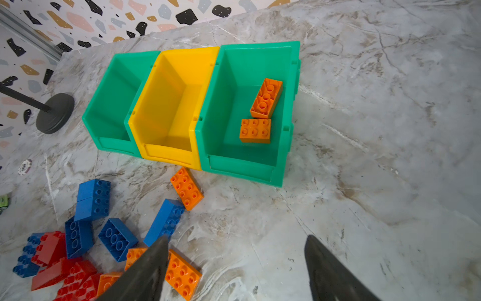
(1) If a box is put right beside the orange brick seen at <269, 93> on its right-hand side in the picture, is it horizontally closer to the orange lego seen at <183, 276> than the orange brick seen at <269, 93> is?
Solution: no
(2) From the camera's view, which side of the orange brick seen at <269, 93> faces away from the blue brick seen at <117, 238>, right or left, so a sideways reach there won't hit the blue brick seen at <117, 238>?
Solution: right
